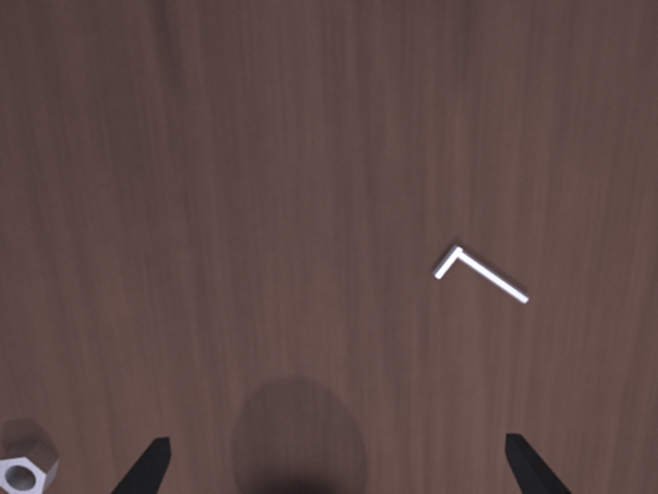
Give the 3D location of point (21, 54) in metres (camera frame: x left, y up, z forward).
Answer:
(0.104, 0.065, 0.158)

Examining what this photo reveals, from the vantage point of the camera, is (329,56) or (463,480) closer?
(329,56)

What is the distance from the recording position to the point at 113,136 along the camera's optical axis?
16.5cm

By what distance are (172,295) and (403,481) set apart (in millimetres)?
126

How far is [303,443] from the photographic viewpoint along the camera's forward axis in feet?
0.654

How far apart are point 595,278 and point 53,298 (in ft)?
0.681

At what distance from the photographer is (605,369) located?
18.7 cm

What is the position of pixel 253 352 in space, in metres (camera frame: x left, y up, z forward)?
(0.030, -0.042, 0.188)

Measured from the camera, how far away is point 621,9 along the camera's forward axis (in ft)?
0.497

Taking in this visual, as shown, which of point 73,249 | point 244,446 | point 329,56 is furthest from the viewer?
point 244,446

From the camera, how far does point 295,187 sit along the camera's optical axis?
0.556 feet

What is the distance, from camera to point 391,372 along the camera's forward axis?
7.45 inches

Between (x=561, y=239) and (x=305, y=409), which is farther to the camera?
(x=305, y=409)

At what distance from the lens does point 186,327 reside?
186mm

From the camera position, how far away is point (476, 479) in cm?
20.3

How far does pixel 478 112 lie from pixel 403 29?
3.7cm

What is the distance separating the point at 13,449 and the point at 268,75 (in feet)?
0.612
